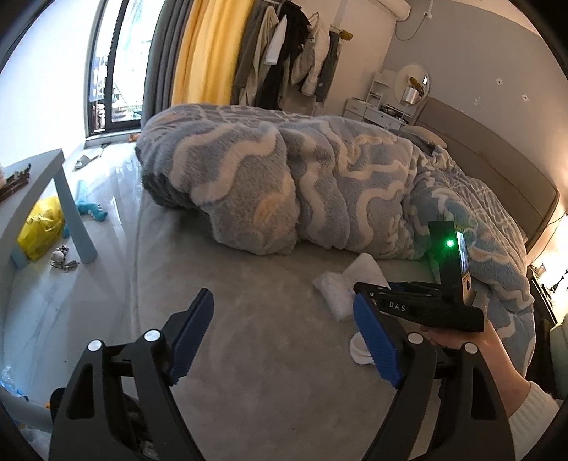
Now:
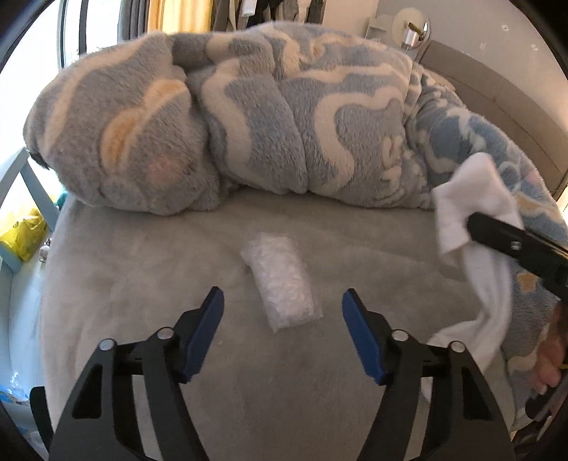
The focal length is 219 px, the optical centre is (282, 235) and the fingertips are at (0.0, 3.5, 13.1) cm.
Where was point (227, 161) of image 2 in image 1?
[307, 227]
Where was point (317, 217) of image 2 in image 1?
[348, 263]
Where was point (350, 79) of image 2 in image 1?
[374, 176]
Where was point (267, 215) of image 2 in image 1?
[320, 260]
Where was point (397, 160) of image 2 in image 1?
[396, 229]
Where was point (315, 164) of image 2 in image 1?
[354, 234]
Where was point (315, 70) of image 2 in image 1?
[355, 170]
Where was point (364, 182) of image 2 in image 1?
[376, 244]
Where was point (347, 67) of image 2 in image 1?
[372, 166]
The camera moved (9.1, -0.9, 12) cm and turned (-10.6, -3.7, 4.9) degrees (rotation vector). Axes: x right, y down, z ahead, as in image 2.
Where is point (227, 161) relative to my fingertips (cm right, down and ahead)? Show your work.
Same point in image 1: (307, 227)
Lens distortion: small
With the camera's turn undone = (307, 227) rotated by (10.6, 3.7, -4.9) degrees = (320, 183)
Disparity in x = 320 - 227 = 93 px
Pixels from centre = 320 - 282 = 38 px
Depth = (focal length × move right - pixels from centre × move ahead) / disparity = (219 × 9.1 - 38 × 12) / 93 = (1992.9 - 456) / 93 = 1536.9 / 93 = 16.5 cm
Right of the camera ≈ -4.5 cm
Down from the camera ≈ -6.0 cm
From the fingertips = (right, down, depth) - fingertips = (-4.5, -6.0, 16.5) - (0.0, 3.5, 13.1) = (-4.5, -9.5, 3.4) cm
Would the fingertips close on that exact spot? no
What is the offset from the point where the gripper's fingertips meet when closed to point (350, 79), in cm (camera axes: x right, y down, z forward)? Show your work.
Same point in image 1: (374, 176)
Lens distortion: large, but it mostly cancels out here
With the camera's turn undone = (374, 176) rotated by (10.6, 3.7, -4.9) degrees = (391, 118)
Disparity in x = 391 - 350 = 41 px
Pixels from centre = 391 - 282 = 109 px
Depth = (focal length × move right - pixels from centre × move ahead) / disparity = (219 × 9.1 - 109 × 12) / 41 = (1992.9 - 1308) / 41 = 684.9 / 41 = 16.7 cm
Right of the camera ≈ 6.7 cm
Down from the camera ≈ -15.3 cm
From the fingertips = (right, down, depth) - fingertips = (6.7, -15.3, 16.7) - (0.0, 3.5, 13.1) = (6.7, -18.8, 3.6) cm
Would the fingertips close on that exact spot? no
